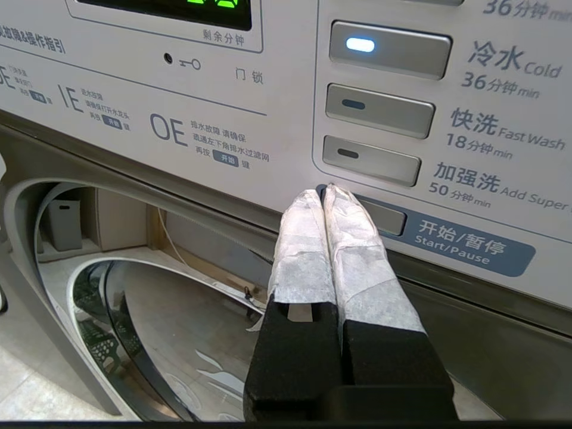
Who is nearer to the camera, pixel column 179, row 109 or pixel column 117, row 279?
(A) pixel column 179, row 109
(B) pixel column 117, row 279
A
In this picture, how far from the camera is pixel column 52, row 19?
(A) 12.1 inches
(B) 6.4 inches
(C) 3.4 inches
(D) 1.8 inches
B
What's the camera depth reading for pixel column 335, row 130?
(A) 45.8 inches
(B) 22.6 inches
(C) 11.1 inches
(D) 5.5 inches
D
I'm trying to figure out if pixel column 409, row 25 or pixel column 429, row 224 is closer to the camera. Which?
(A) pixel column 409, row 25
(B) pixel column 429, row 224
A
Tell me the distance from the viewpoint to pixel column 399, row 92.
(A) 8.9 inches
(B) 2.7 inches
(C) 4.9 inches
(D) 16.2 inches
C
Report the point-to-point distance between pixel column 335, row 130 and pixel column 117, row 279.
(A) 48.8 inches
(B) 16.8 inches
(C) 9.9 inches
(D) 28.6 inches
B
